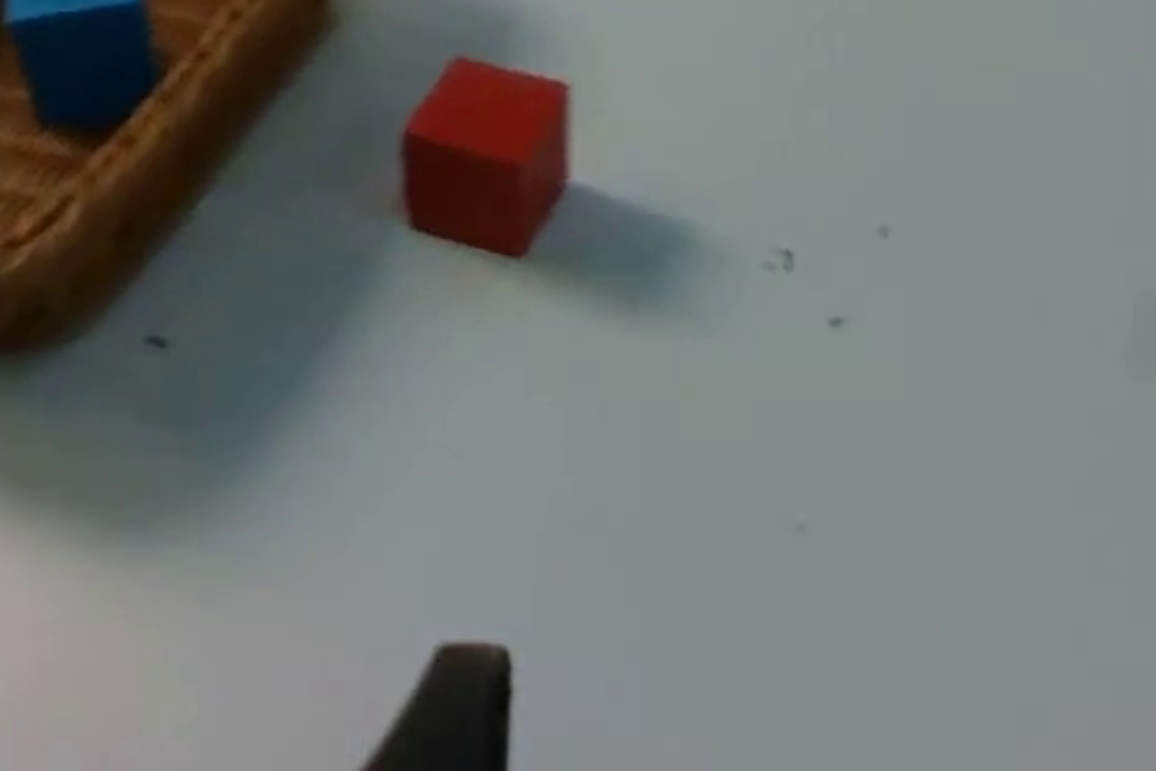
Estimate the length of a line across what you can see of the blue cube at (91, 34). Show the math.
True span: about 5.0 cm
Opposite edges: (18, 47), (148, 25)
Span in pixels = sqrt((148 - 18)^2 + (47 - 25)^2) = 132 px
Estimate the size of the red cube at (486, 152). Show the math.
True span: about 6.8 cm
Opposite edges: (465, 242), (506, 71)
Span in pixels = sqrt((506 - 465)^2 + (242 - 71)^2) = 176 px
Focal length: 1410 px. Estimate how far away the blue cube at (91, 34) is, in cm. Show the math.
Distance = focal length * true span / span in pixels = 1410 * 5.0 / 132 = 53.4 cm
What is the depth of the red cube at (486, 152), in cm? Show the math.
Distance = focal length * true span / span in pixels = 1410 * 6.8 / 176 = 54.5 cm
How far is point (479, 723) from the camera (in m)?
0.099
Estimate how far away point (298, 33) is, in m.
0.621
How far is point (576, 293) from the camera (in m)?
0.540
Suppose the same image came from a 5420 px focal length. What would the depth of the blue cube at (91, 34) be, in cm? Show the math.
Distance = focal length * true span / span in pixels = 5420 * 5.0 / 132 = 205.3 cm
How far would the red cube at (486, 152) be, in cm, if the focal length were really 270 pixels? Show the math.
Distance = focal length * true span / span in pixels = 270 * 6.8 / 176 = 10.4 cm
